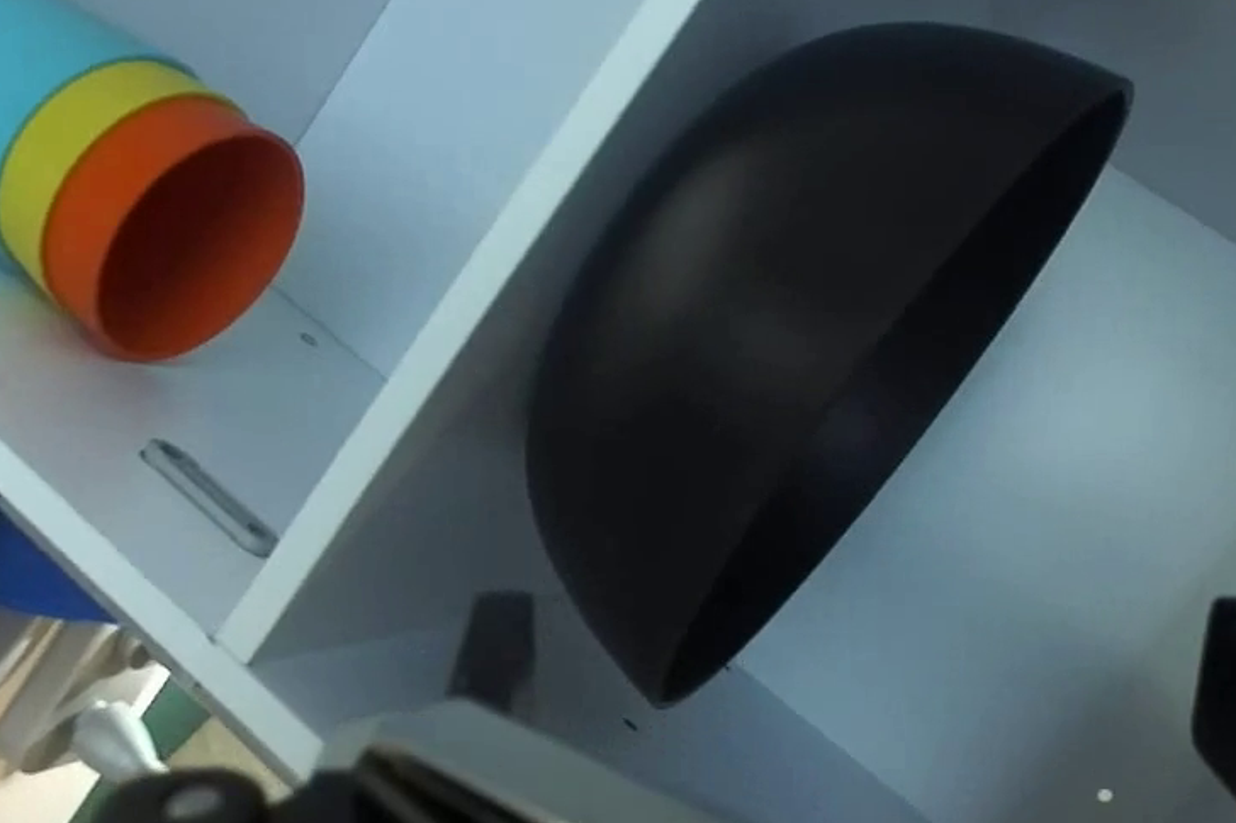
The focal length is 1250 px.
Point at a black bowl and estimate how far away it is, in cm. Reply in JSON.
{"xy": [841, 224], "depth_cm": 21.7}
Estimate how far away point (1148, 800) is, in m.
0.465
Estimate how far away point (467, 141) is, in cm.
54.0
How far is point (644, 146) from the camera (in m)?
0.247
